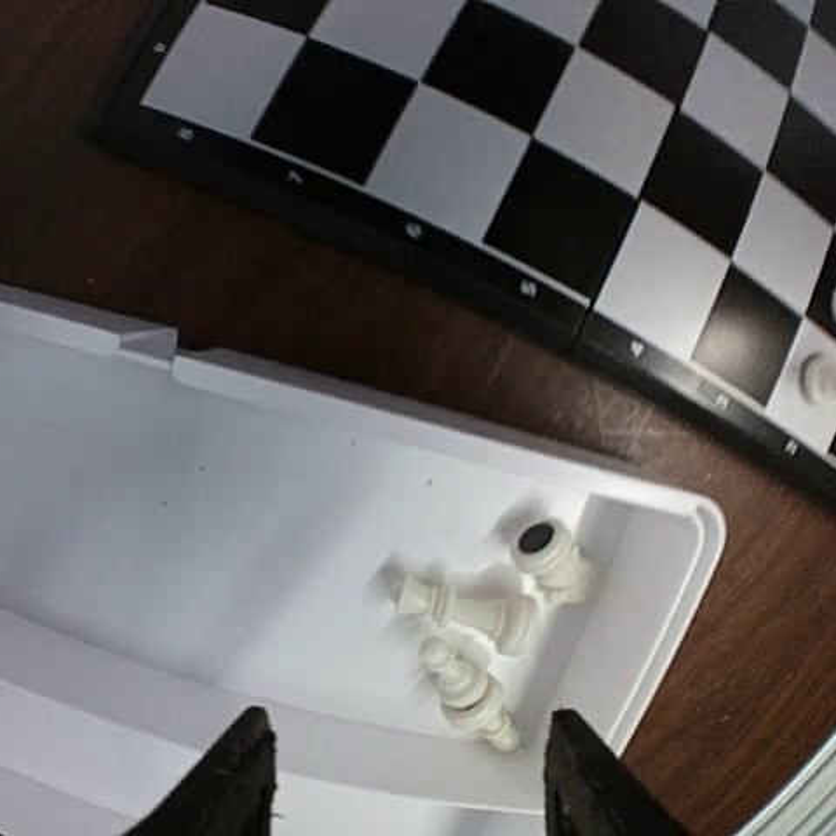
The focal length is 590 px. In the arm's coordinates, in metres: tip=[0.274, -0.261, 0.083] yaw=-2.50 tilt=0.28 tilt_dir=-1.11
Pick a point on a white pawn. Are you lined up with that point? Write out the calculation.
White pawn: pixel (504, 619)
Going straight down, the gripper lands at: (399, 585)
Gap right in the picture ≈ 0.030 m
Gap up in the picture ≈ -0.009 m
Picture right, in the arm's axes = (cos(yaw), sin(yaw)) = (cos(-2.50), sin(-2.50)) = (-0.801, -0.598)
Picture up, in the arm's axes = (-sin(yaw), cos(yaw)) = (0.598, -0.801)
Move = gap right * picture right + gap up * picture up = 0.030 * (-0.801, -0.598) + (-0.009) * (0.598, -0.801) = (-0.029, -0.011) m
Target = tip + move = (0.274, -0.261) + (-0.029, -0.011) = (0.245, -0.272) m
Length of the move = sqrt((-0.029)^2 + (-0.011)^2) = 0.031 m
Lined up (within 0.02 m)? 0.031 >= 0.02, so no
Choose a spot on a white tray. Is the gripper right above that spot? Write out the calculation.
White tray: pixel (124, 535)
Going straight down, the gripper lands at: (399, 585)
Gap right in the picture ≈ -0.081 m
Gap up in the picture ≈ 0.014 m
Picture right, in the arm's axes = (cos(yaw), sin(yaw)) = (cos(-2.50), sin(-2.50)) = (-0.801, -0.598)
Picture up, in the arm's axes = (-sin(yaw), cos(yaw)) = (0.598, -0.801)
Move = gap right * picture right + gap up * picture up = -0.081 * (-0.801, -0.598) + 0.014 * (0.598, -0.801) = (0.073, 0.037) m
Target = tip + move = (0.274, -0.261) + (0.073, 0.037) = (0.347, -0.224) m
Length of the move = sqrt(0.073^2 + 0.037^2) = 0.082 m
Lined up (within 0.02 m)? 0.082 >= 0.02, so no
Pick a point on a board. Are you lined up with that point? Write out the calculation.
Board: pixel (636, 178)
Going straight down, the gripper lands at: (399, 585)
Gap right in the picture ≈ 0.062 m
Gap up in the picture ≈ 0.113 m
Picture right, in the arm's axes = (cos(yaw), sin(yaw)) = (cos(-2.50), sin(-2.50)) = (-0.801, -0.598)
Picture up, in the arm's axes = (-sin(yaw), cos(yaw)) = (0.598, -0.801)
Move = gap right * picture right + gap up * picture up = 0.062 * (-0.801, -0.598) + 0.113 * (0.598, -0.801) = (0.018, -0.128) m
Target = tip + move = (0.274, -0.261) + (0.018, -0.128) = (0.292, -0.389) m
Length of the move = sqrt(0.018^2 + (-0.128)^2) = 0.129 m
Lined up (within 0.02 m)? 0.129 >= 0.02, so no
